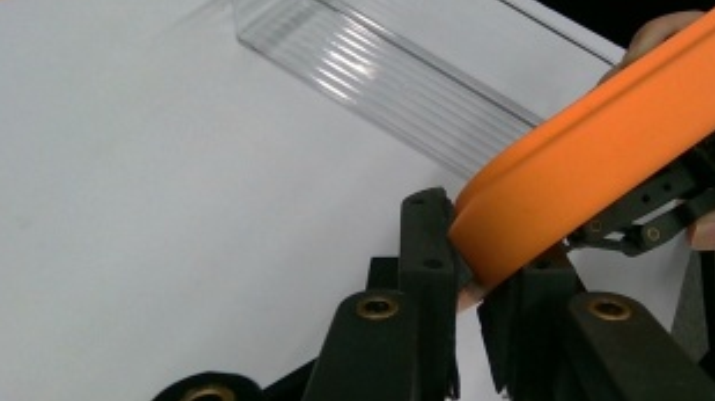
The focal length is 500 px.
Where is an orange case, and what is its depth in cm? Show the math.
Pixel: (635, 124)
Edge pixels: (622, 71), (680, 152)
Span in the image = sqrt((680 - 622)**2 + (152 - 71)**2) = 100 px
Actual span ~ 1.7 cm
Depth = focal length * actual span / span in the image = 500 * 1.7 / 100 = 8.5 cm
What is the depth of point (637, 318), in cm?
7.7
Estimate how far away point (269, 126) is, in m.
0.341
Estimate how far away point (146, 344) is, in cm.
25.5
